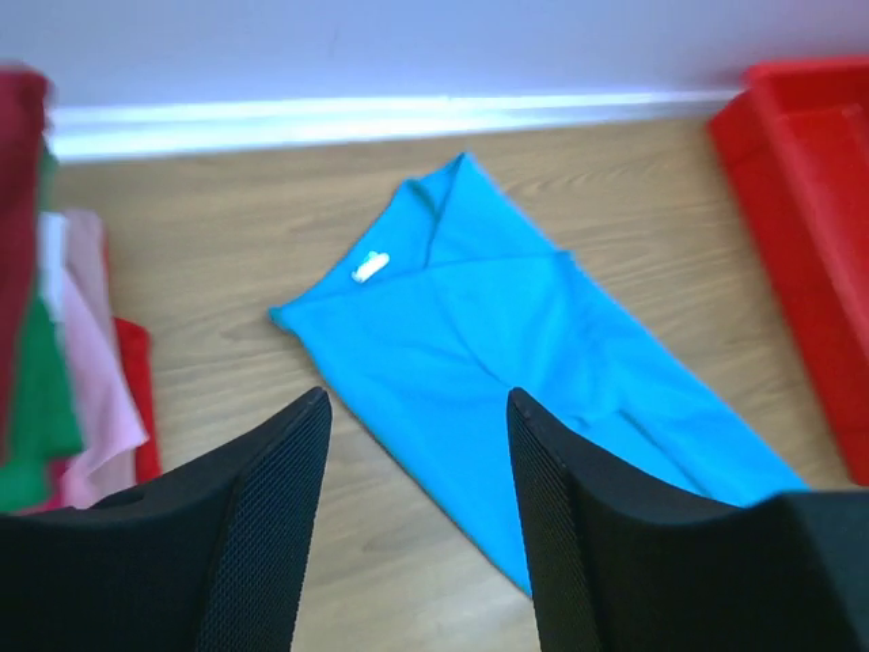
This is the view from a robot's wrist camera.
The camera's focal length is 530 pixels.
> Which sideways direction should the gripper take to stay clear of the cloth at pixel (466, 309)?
Left
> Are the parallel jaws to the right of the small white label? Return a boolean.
True
